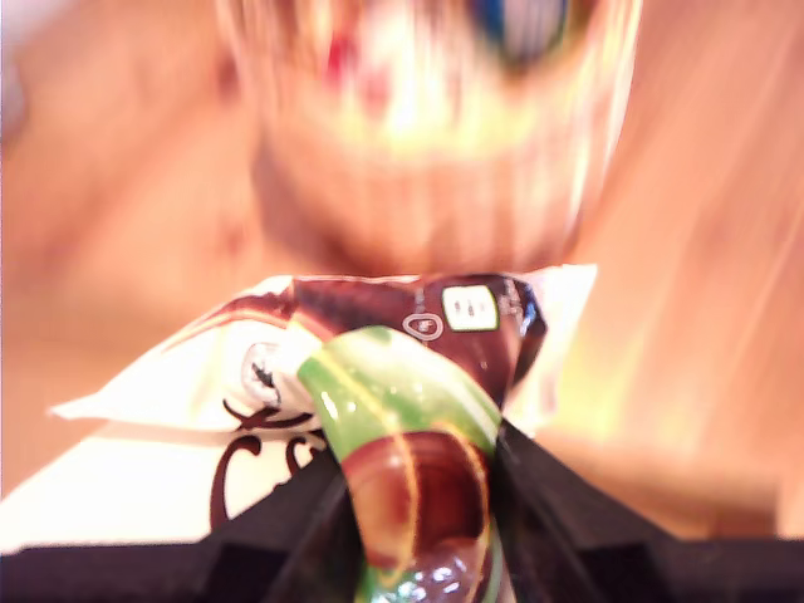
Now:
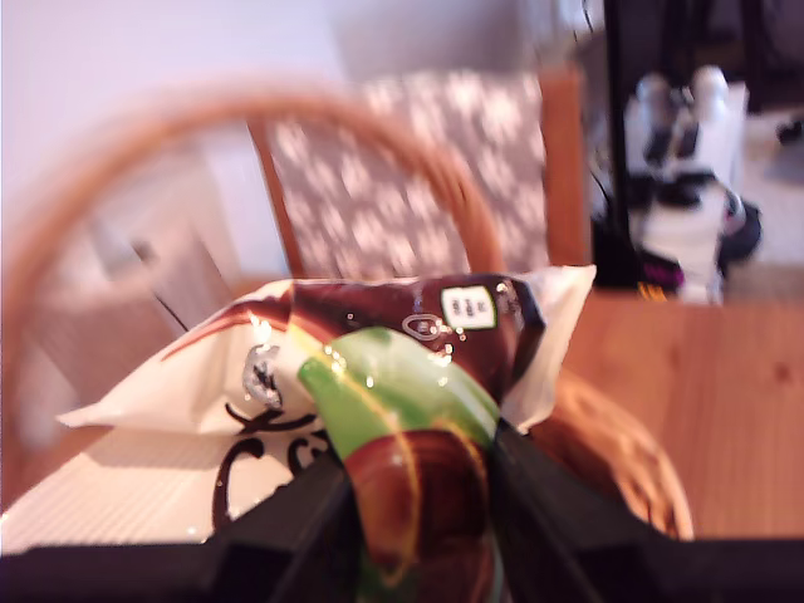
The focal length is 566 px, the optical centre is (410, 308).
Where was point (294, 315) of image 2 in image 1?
moved
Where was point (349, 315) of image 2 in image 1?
moved
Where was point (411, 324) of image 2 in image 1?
moved
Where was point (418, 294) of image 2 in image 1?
moved
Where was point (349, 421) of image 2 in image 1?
moved
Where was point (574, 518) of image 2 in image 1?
on the gripper
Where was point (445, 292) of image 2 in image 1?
moved
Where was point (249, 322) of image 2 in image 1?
moved
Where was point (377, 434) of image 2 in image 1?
moved
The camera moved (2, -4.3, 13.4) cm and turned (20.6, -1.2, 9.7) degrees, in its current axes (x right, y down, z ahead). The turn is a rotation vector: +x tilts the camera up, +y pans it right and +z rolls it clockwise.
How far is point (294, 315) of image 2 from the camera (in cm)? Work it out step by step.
Same point in image 1: it moved, so can't triangulate
Depth ≈ 10.8 cm
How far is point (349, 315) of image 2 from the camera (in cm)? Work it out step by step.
Same point in image 1: it moved, so can't triangulate
Depth ≈ 10.9 cm
